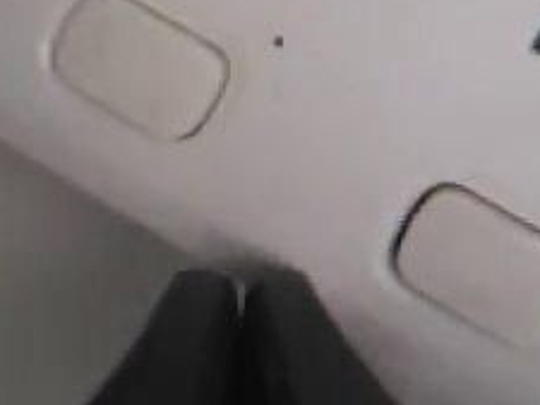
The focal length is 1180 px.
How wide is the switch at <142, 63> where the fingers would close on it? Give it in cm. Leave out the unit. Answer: 1.2
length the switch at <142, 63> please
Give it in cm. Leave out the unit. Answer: 1.9
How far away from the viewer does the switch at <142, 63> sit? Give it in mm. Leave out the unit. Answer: 127
